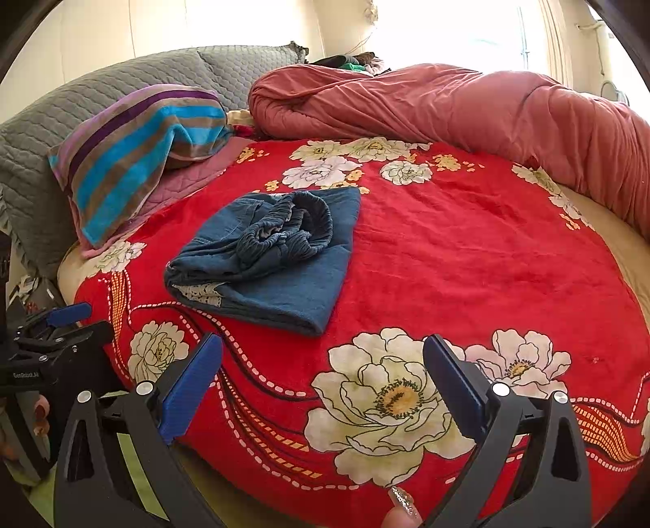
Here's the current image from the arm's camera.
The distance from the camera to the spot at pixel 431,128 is 0.522 m.
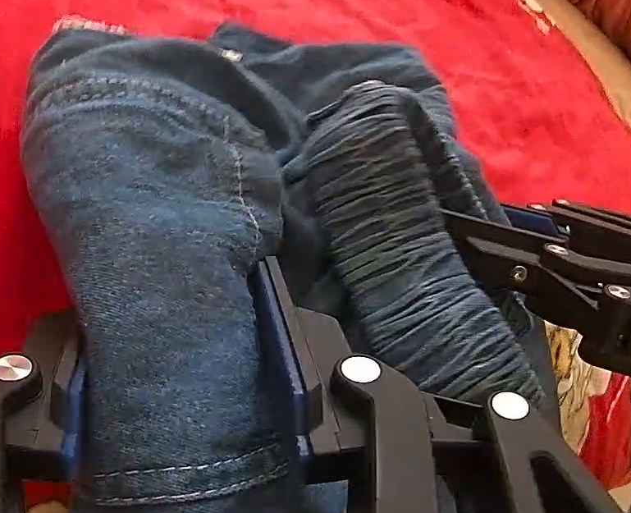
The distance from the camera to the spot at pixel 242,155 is 0.123 m.
